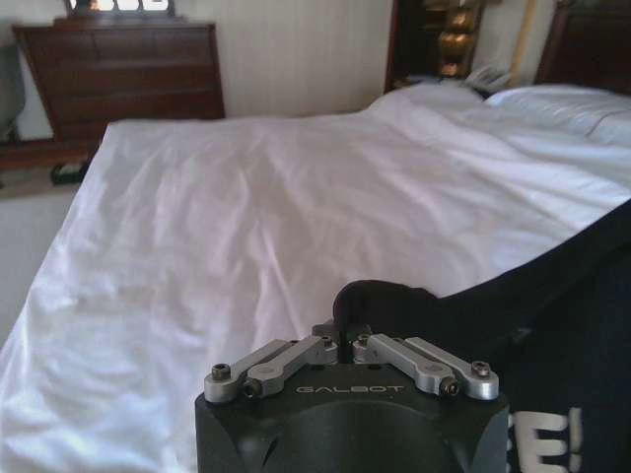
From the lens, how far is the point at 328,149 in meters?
1.18

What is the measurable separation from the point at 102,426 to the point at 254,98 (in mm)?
3176

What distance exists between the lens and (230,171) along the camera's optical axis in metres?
1.02

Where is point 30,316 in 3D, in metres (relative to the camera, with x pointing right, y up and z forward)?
(-0.462, -0.121, 0.622)

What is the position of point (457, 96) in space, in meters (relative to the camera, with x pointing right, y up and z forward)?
(0.561, 0.581, 1.544)

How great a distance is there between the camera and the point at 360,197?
3.011ft

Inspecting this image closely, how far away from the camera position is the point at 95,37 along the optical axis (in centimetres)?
233.8

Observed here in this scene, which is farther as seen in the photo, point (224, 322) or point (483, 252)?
point (483, 252)

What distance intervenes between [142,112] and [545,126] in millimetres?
2441

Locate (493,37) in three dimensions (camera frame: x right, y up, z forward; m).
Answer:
(1.043, 1.208, 2.284)

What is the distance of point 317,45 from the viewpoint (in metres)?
3.22

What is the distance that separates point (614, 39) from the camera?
165.2 centimetres

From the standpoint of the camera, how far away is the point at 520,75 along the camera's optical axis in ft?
6.95

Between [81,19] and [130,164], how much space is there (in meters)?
2.06

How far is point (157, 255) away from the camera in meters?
0.72

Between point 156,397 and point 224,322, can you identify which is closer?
point 156,397

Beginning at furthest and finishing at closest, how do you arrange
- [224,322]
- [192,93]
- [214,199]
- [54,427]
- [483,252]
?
[192,93]
[214,199]
[483,252]
[224,322]
[54,427]

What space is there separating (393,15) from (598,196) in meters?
2.97

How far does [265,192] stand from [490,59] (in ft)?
6.83

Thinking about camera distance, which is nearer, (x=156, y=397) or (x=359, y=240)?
(x=156, y=397)

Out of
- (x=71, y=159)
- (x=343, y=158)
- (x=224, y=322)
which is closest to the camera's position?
(x=224, y=322)

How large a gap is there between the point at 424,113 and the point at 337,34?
2.27 m

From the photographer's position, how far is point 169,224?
0.82 m
